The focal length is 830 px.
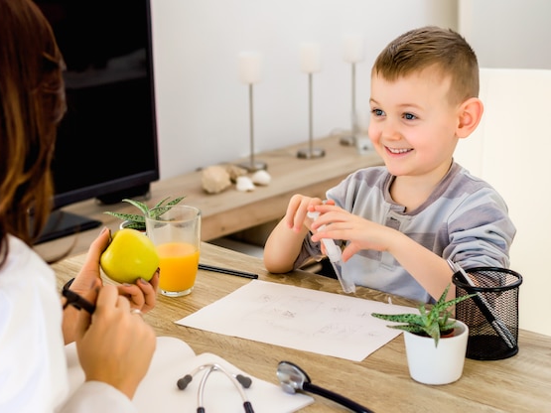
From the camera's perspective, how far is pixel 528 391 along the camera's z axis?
3.37ft

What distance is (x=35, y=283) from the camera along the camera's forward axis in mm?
796

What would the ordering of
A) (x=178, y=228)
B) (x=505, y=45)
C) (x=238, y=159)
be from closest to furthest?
(x=178, y=228), (x=238, y=159), (x=505, y=45)

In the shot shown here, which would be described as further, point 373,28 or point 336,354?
point 373,28

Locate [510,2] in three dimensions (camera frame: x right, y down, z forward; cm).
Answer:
(110, -96, 390)

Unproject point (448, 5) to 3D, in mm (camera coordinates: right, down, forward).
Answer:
(823, -958, 3966)

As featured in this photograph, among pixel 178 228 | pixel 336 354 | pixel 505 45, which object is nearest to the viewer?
pixel 336 354

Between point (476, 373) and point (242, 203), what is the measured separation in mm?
1629

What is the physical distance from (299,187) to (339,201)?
45.4 inches

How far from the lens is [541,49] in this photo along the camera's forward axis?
4.14 m

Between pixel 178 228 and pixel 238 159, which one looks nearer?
pixel 178 228

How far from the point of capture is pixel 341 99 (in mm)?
3662

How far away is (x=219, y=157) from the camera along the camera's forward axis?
10.5 feet

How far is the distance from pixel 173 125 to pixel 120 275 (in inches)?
71.9

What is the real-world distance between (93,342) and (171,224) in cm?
45

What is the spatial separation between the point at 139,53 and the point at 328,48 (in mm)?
1181

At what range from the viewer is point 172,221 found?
138cm

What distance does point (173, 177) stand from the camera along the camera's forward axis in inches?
119

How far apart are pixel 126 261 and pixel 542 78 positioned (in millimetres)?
991

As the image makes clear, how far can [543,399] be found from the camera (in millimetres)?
1007

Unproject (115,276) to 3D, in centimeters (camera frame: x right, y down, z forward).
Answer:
(-23, 10, 121)

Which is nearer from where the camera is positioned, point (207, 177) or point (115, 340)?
point (115, 340)

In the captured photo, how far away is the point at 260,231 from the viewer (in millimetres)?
2991
